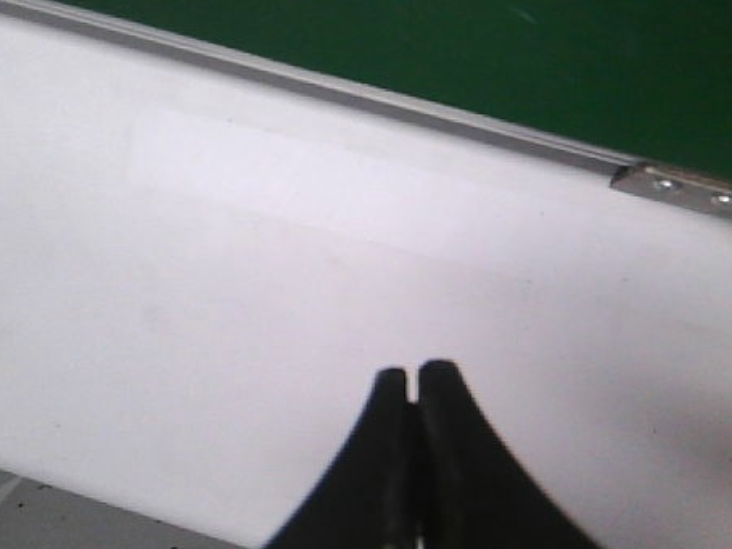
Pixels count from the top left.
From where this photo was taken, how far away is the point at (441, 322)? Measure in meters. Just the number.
0.282
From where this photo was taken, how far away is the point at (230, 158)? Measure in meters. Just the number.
0.291
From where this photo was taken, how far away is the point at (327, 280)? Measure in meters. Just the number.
0.287
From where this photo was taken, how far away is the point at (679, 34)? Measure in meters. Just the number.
0.199
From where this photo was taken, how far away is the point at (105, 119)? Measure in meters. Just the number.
0.297
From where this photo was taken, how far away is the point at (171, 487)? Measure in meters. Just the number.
0.299
